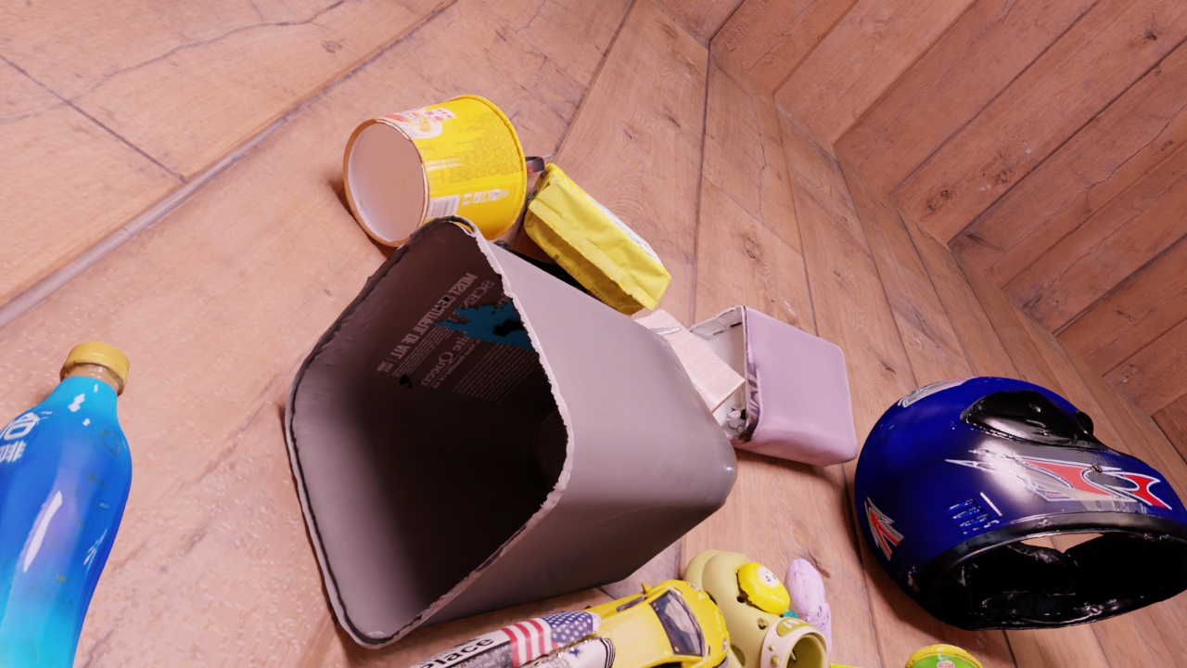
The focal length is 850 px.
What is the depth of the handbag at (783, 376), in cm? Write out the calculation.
Edges: (690, 328), (854, 458)
Physical size ≈ 23.1 cm
Size in the image = √((854 - 690)² + (458 - 328)²) = 209 px
Depth = focal length × physical size / size in the image = 850 × 23.1 / 209 = 93.9 cm
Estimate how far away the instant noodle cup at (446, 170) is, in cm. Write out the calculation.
Edges: (343, 170), (529, 170)
Physical size ≈ 16.5 cm
Size in the image = 529 - 343 = 186 px
Depth = focal length × physical size / size in the image = 850 × 16.5 / 186 = 75.4 cm
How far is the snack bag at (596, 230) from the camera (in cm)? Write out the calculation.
Edges: (531, 194), (658, 303)
Physical size ≈ 17.8 cm
Size in the image = √((658 - 531)² + (303 - 194)²) = 167 px
Depth = focal length × physical size / size in the image = 850 × 17.8 / 167 = 90.6 cm
